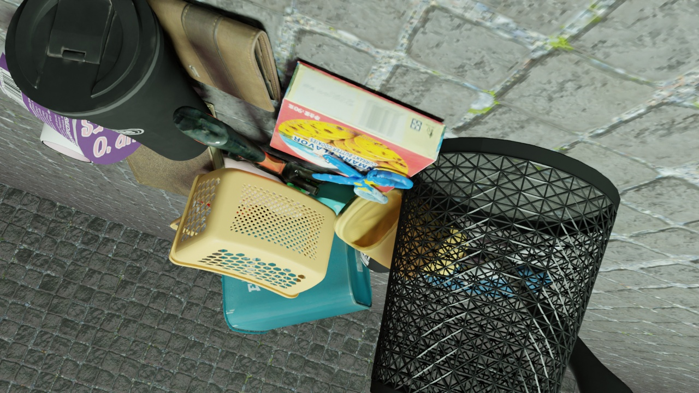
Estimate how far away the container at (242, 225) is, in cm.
66.4
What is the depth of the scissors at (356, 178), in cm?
52.9
